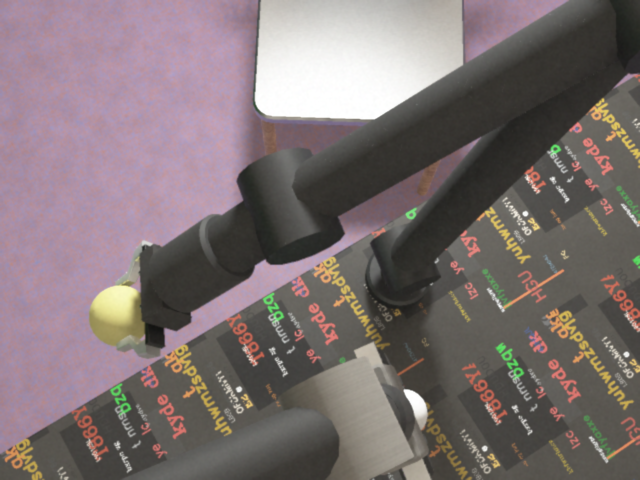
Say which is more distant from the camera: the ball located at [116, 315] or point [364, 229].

Point [364, 229].

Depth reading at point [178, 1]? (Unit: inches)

89.1 inches.

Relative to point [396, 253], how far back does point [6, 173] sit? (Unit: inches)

45.2 inches.

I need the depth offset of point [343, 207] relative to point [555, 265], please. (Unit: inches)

-19.4 inches.

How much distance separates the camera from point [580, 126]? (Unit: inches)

46.1 inches.

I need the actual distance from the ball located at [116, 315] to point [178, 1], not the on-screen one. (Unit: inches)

66.8 inches.

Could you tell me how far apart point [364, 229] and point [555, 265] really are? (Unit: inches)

39.3 inches.

